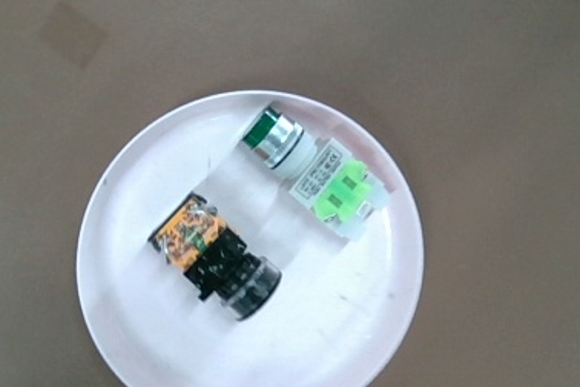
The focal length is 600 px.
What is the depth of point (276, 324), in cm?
33.8
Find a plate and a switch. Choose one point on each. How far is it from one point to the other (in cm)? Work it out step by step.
Plate: at (134, 349), depth ≈ 32.3 cm
Switch: at (209, 255), depth ≈ 29.8 cm
Difference in the image plane ≈ 6.9 cm
Depth difference = 32.3 - 29.8 = 2.5 cm
Total distance = √(difference in the image plane² + depth difference²) = √(6.9² + 2.5²) = 7.3 cm
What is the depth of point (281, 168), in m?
0.30
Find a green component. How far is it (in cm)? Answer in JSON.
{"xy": [313, 168], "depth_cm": 30.1}
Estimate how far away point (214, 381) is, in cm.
33.4
